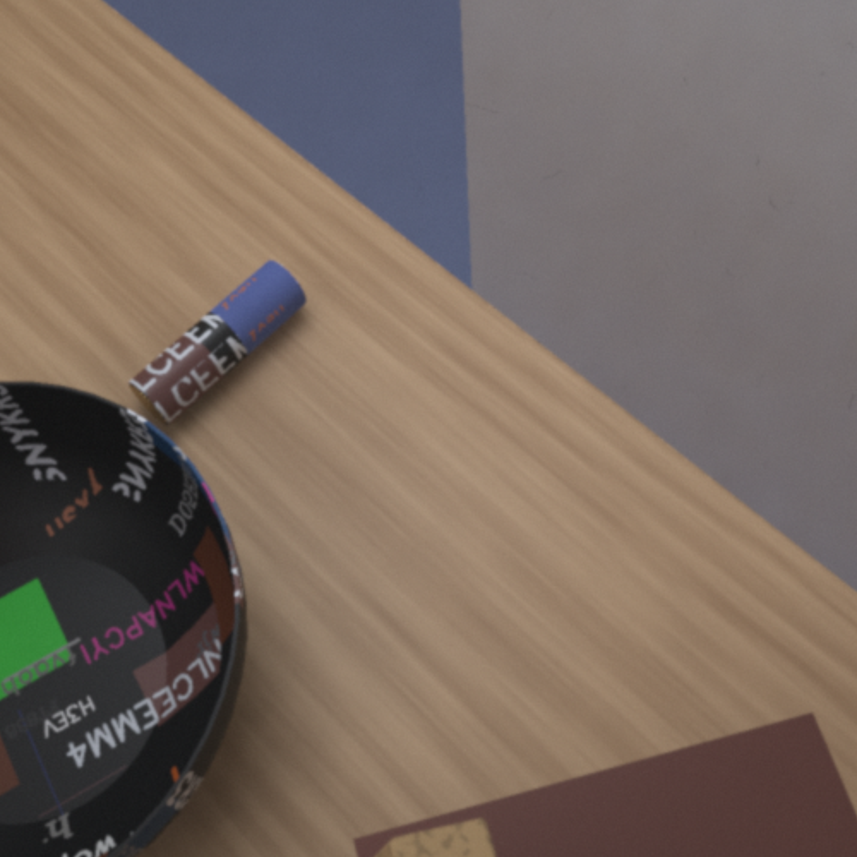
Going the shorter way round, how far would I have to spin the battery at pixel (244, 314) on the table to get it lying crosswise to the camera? 47°
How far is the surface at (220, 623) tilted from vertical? 41°
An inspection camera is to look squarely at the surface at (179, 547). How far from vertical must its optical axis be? 43°
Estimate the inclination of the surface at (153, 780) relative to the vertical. 52°
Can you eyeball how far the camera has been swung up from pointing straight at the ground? 28°
